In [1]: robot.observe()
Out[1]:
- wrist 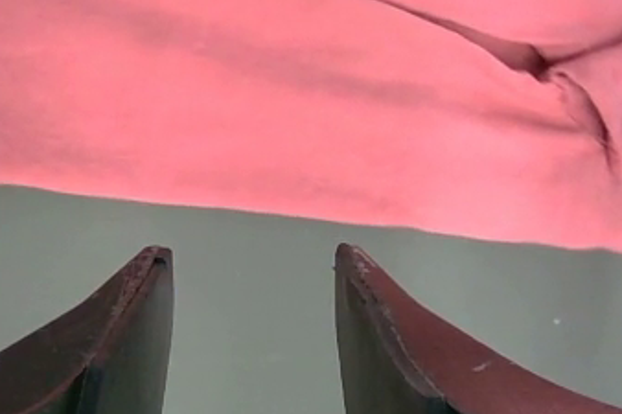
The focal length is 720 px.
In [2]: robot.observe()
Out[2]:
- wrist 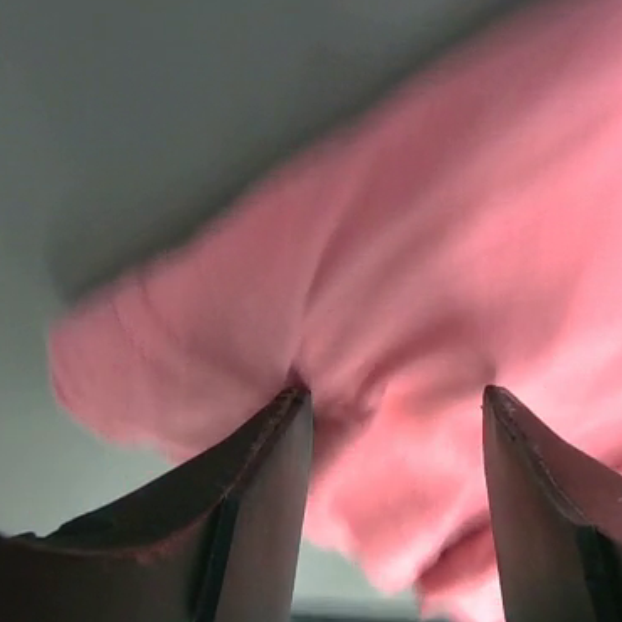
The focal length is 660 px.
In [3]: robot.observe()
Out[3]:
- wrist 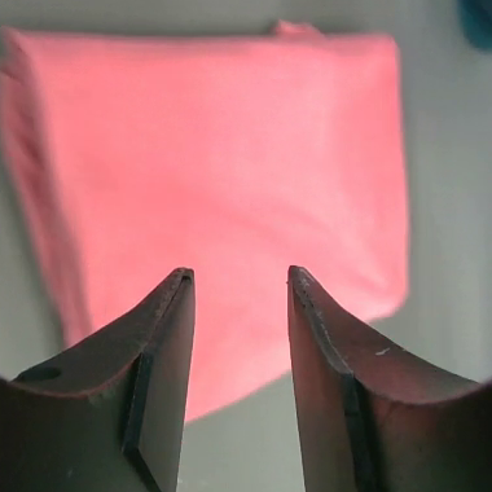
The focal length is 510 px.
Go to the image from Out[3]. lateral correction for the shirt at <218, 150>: left
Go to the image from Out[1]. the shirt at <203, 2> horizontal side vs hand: left
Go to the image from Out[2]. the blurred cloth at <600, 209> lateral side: right
